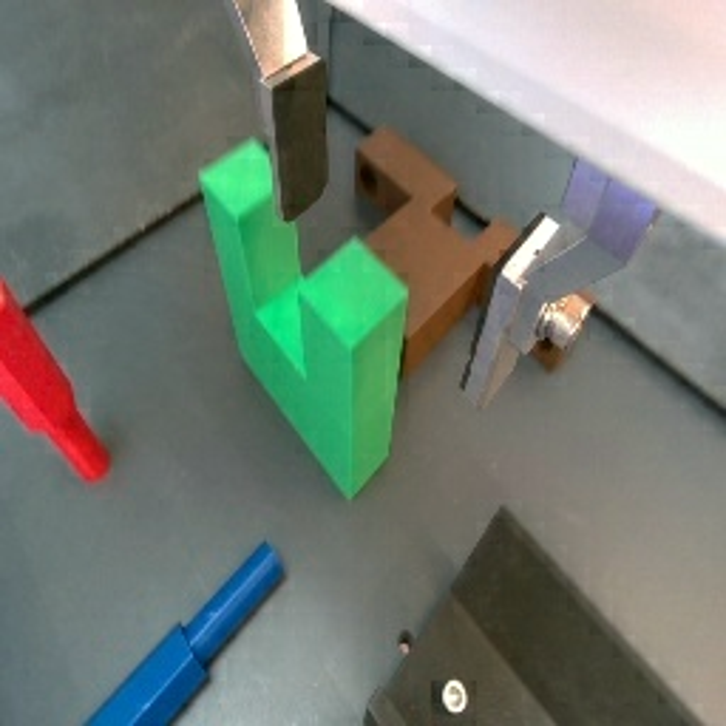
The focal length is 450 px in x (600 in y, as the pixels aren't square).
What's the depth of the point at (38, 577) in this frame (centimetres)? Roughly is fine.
21 cm
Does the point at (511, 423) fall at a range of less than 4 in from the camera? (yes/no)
no
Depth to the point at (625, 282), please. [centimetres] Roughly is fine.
28 cm
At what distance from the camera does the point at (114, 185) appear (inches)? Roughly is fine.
12 in
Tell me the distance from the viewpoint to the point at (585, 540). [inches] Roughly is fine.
9 in
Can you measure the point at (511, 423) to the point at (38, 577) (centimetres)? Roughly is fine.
25 cm
